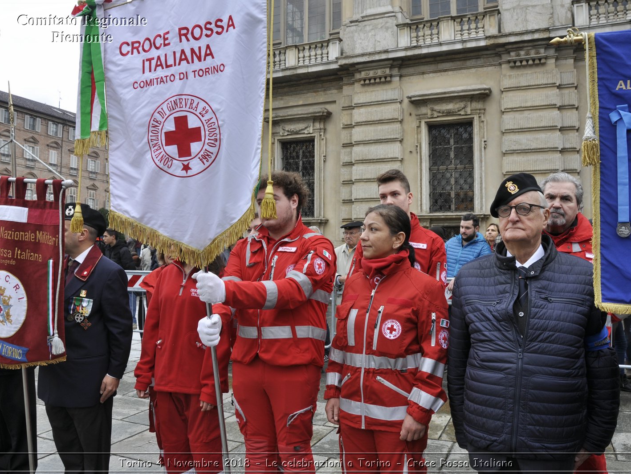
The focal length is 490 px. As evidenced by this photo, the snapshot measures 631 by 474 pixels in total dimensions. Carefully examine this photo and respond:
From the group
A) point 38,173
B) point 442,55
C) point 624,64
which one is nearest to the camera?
point 624,64

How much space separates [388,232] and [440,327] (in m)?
0.64

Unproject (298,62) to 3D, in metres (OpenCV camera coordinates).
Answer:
(-0.56, -5.68, 16.06)

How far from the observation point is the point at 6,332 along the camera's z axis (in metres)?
3.33

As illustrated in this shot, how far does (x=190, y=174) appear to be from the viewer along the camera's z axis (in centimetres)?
309

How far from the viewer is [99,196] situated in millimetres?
55182

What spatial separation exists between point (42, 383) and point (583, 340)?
11.3ft

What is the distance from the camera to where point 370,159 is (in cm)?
1493

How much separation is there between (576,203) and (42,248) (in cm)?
386

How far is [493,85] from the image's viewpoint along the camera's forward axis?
1360 cm

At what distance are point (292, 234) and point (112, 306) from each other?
4.79ft

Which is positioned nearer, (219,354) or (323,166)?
(219,354)

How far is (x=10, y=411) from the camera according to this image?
3746mm

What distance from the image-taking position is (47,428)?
5.22 meters

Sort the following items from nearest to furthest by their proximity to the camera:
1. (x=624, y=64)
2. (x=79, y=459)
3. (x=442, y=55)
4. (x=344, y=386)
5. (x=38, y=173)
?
(x=624, y=64) < (x=344, y=386) < (x=79, y=459) < (x=442, y=55) < (x=38, y=173)

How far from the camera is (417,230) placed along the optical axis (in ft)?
13.3

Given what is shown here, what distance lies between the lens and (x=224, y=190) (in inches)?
120

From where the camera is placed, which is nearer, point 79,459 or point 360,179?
point 79,459

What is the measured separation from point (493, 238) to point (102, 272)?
653cm

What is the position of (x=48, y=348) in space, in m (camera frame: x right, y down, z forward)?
(-1.76, 0.73, 3.26)

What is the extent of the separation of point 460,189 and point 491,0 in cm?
561

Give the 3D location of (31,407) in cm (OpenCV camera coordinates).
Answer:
(-220, 132, 382)

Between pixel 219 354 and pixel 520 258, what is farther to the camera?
pixel 219 354
